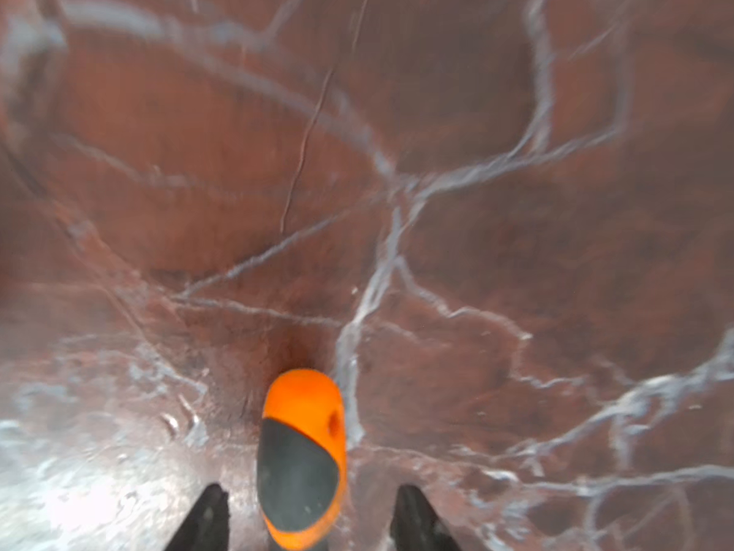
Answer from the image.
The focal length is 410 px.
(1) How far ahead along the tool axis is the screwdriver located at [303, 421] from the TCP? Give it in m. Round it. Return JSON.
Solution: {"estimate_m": 0.02}
